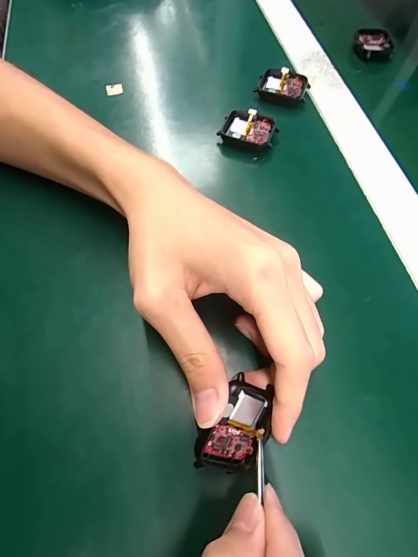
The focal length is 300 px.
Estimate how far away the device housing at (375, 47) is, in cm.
33.5
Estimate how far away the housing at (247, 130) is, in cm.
26.4
